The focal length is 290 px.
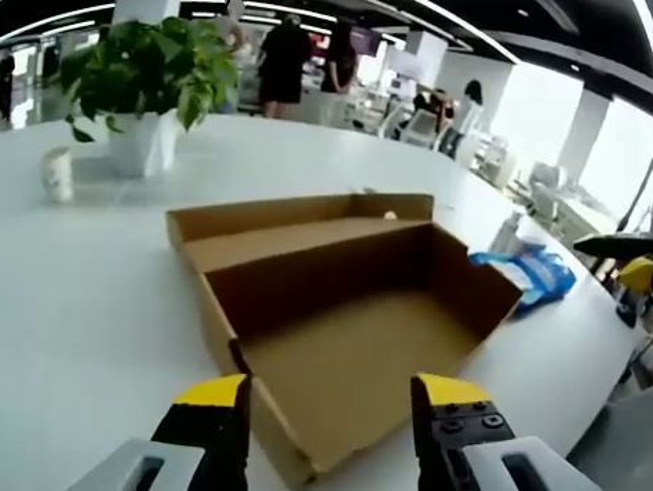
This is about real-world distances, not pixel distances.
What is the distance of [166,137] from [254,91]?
2.724m

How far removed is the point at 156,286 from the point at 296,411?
0.200 meters

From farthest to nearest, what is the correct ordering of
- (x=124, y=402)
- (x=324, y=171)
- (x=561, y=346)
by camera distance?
(x=324, y=171), (x=561, y=346), (x=124, y=402)

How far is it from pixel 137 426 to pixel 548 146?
5590mm

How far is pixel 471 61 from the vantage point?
4.761 meters

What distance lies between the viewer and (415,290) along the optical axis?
14.79 inches

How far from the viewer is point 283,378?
23.3 cm

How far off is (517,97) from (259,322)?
6.000 meters

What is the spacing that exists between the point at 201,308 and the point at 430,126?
9.969ft

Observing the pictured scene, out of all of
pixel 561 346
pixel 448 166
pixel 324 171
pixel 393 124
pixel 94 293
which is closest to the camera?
pixel 94 293

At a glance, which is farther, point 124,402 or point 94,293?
point 94,293

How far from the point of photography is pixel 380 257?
0.331m

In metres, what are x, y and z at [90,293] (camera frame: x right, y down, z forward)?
(-0.261, 0.051, 0.241)

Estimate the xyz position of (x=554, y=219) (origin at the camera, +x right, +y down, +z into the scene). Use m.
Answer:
(2.870, -0.338, 2.855)

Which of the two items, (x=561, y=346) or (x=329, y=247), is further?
(x=561, y=346)

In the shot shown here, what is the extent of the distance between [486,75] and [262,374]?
650.1cm

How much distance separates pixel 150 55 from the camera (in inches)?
12.12

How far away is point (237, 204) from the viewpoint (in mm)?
357

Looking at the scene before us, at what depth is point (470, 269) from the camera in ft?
1.056

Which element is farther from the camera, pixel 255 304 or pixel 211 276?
pixel 255 304

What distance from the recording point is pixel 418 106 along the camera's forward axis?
8.657ft

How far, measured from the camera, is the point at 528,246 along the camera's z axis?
19.29 inches

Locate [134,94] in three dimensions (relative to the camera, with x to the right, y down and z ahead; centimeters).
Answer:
(-29.9, -23.5, 33.6)
